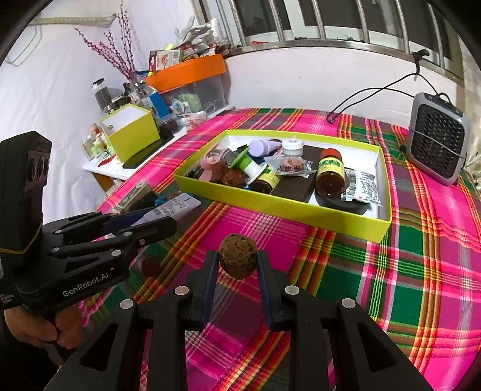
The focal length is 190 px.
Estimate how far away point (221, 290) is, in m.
0.159
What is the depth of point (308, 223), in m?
0.185
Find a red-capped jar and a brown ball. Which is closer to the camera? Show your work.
Red-capped jar: at (329, 180), depth ≈ 16.5 cm
Brown ball: at (237, 250), depth ≈ 11.6 cm
Depths: 11.6 < 16.5
Closer to the camera: brown ball
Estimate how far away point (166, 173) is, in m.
0.342
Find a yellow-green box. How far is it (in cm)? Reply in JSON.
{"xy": [368, 228], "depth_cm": 14.4}
